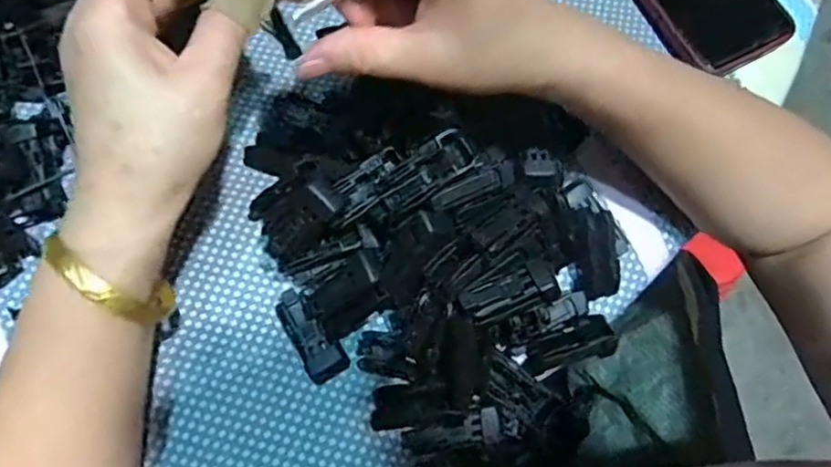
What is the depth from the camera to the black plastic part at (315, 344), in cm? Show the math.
Edges: (285, 292), (334, 377)
Physical size across the line of sight ≈ 5.0 cm
Apparent size = √((334 - 285)² + (377 - 292)²) = 98 px
Focal length ≈ 610 px
Depth = focal length × physical size / apparent size = 610 × 5.0 / 98 = 31.1 cm
